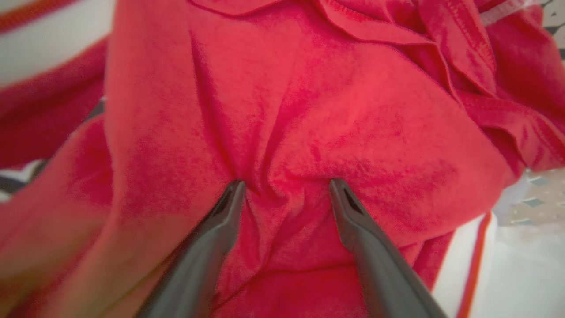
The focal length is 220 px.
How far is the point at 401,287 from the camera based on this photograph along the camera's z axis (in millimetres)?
58

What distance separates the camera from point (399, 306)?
55 mm

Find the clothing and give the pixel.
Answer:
(353, 110)

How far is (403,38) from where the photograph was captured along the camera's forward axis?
112 mm
